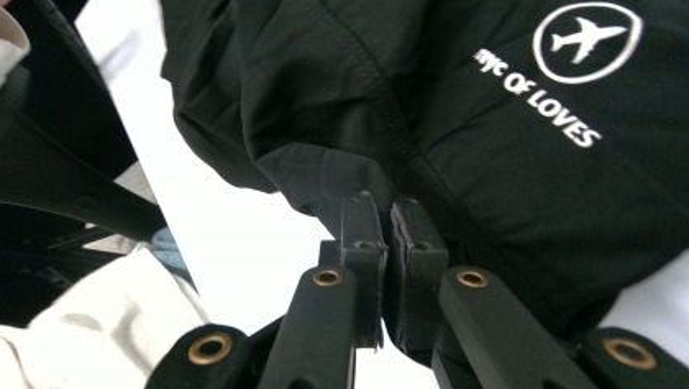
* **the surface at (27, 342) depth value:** 0.286 m
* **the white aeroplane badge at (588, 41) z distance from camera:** 0.099 m
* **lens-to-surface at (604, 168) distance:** 0.092 m
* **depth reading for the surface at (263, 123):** 0.155 m
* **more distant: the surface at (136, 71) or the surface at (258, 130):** The surface at (136, 71)
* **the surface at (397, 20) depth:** 0.146 m
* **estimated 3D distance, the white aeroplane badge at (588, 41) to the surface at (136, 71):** 0.323 m
